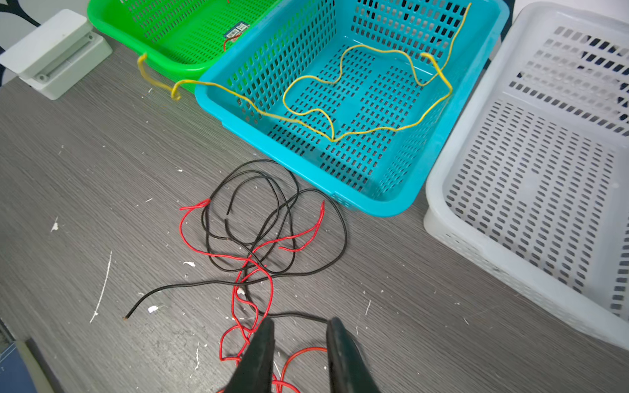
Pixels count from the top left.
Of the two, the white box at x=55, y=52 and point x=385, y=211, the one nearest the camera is point x=385, y=211.
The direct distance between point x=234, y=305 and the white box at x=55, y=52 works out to 480 millimeters.
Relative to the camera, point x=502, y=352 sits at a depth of 248 millimeters.
